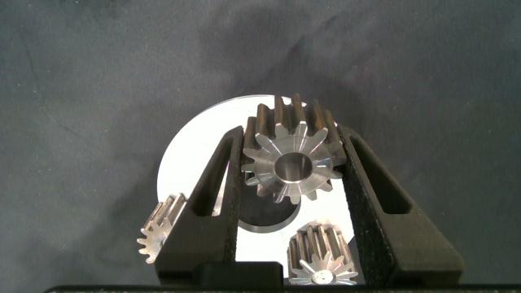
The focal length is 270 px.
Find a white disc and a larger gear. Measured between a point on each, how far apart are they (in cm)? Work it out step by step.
White disc: at (261, 247), depth ≈ 18.5 cm
Larger gear: at (294, 149), depth ≈ 10.1 cm
Gap across the image ≈ 7.1 cm
Depth gap = 18.5 - 10.1 = 8.4 cm
Distance = √(gap across the image² + depth gap²) = √(7.1² + 8.4²) = 11.0 cm
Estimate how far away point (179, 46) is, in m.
0.145
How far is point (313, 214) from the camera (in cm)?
17.4
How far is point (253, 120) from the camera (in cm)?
11.6
